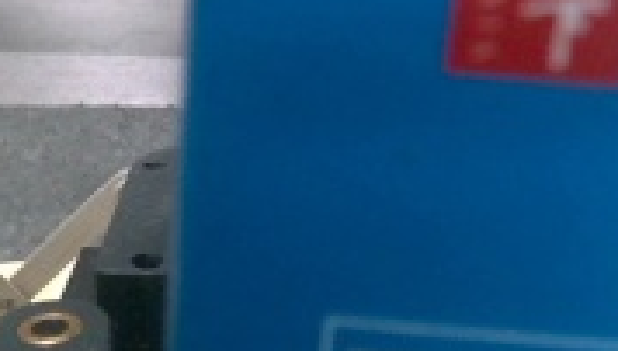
Tell me the distance from the viewpoint to the spot at pixel (85, 123). Answer: 4.9ft.
Depth to the spot at pixel (60, 1), please. Answer: 6.0ft.
farther from camera: the spot at pixel (5, 185) than the spot at pixel (102, 126)? (yes/no) Answer: No.
Which one is closer up, the spot at pixel (60, 328) or the spot at pixel (74, 67)? Answer: The spot at pixel (60, 328).
Please tell me the depth of the spot at pixel (36, 185) as seen from the camera. Answer: 4.3ft.
Measure the spot at pixel (85, 123) to the spot at pixel (36, 185), straight line. Answer: 0.7ft.
Judging from the image, how far is the spot at pixel (74, 67) from the spot at pixel (60, 328)? Answer: 5.4ft.
